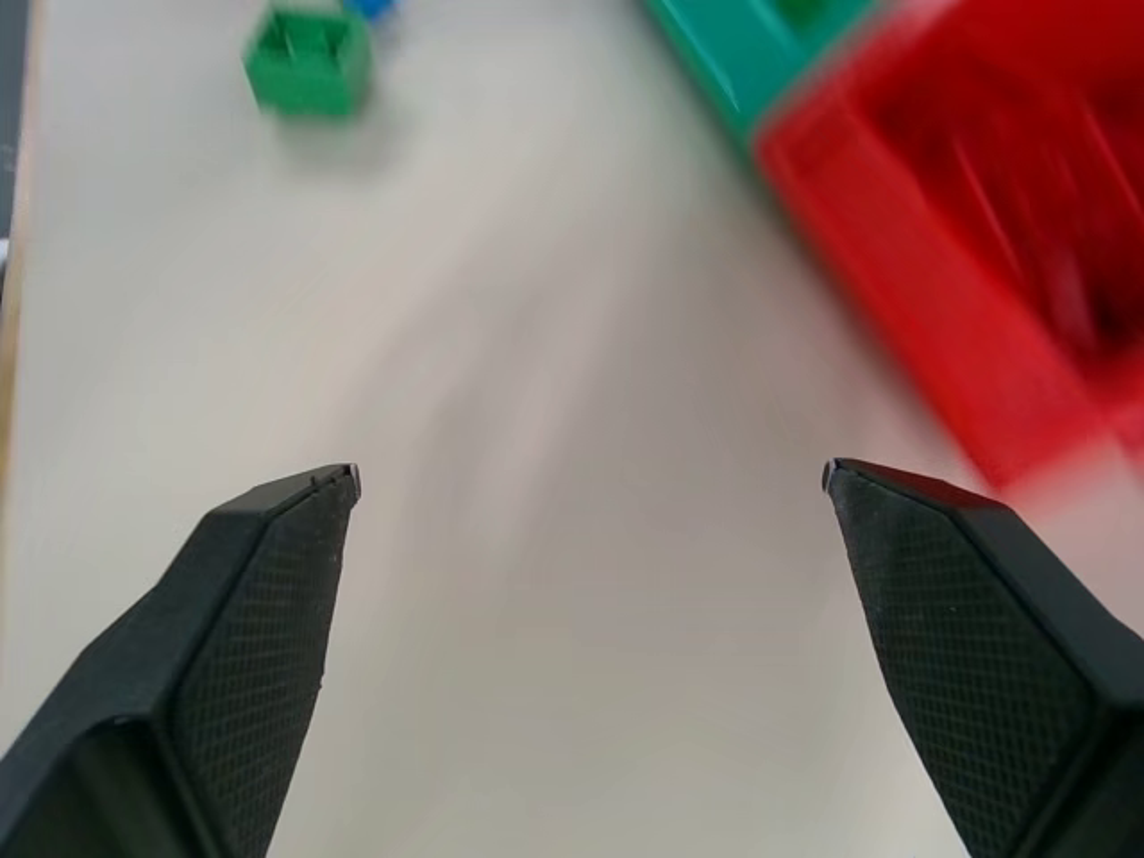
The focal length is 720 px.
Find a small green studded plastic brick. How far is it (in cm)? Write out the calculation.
Pixel: (308, 54)
Edge pixels: (245, 60), (370, 65)
Span in the image = √((370 − 245)² + (65 − 60)²) = 125 px
True span ≈ 3.9 cm
Distance = focal length × true span ÷ span in the image = 720 × 3.9 ÷ 125 = 22.5 cm
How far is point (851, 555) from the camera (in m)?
0.098
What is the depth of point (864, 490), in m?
0.092
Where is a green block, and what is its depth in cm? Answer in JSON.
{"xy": [744, 49], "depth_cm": 21.1}
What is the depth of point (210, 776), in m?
0.060
